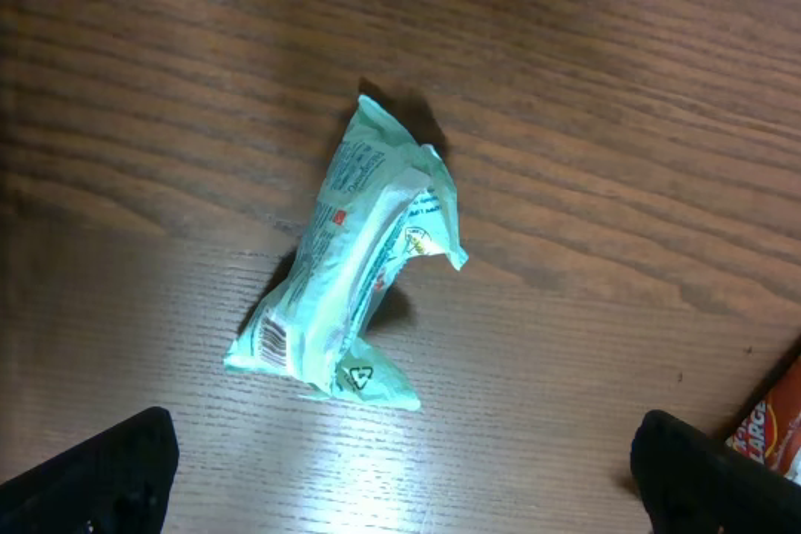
Looking at the image, does the barcode located at column 273, row 346 sit to the right of the end effector?
A: No
B: Yes
=> A: No
Tell me how to nudge the arm so it's aiming right at the green packet located at column 383, row 223. [millimetres]
=> Left 6 mm, then up 12 mm
Moving forward 200 mm along where it's aimed, does the hand stay short of the green packet located at column 383, row 223?
A: No
B: Yes
=> A: No
